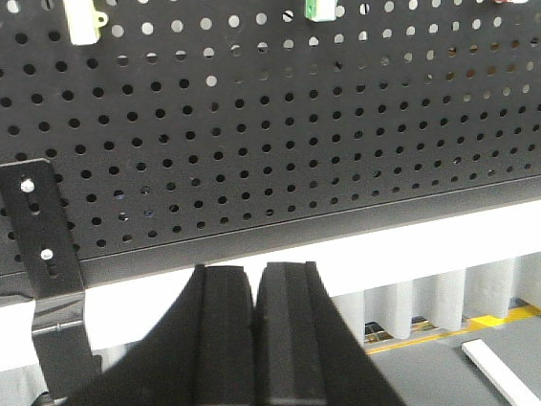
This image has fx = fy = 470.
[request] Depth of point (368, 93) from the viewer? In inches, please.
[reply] 12
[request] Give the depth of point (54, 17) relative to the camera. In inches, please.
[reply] 9
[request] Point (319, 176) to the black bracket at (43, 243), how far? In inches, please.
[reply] 7
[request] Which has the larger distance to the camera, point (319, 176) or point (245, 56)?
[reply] point (319, 176)
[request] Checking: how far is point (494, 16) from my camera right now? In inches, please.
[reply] 12
